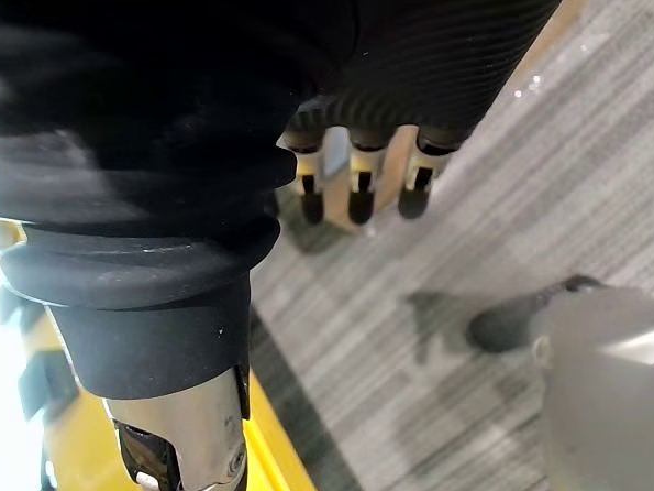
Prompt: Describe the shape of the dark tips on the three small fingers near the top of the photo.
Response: The dark tips are short and rounded at the ends.

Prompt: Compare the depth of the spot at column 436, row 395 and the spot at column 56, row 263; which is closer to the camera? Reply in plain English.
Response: The spot at column 56, row 263.

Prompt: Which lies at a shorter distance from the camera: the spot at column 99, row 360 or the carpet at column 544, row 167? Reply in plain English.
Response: That's the spot at column 99, row 360.

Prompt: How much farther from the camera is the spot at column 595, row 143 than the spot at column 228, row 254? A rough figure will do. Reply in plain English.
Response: Roughly 44 cm.

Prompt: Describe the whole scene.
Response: A close-up view shows black robotic hand parts, with a ribbed dark sleeve ending in a shiny metal joint and three small fingers with dark tips. Behind them is a grey striped floor, with something bright yellow at the lower left and a blurry pale grey object at the lower right.

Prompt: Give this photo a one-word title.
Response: Robotics

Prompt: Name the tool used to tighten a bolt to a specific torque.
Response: A torque wrench

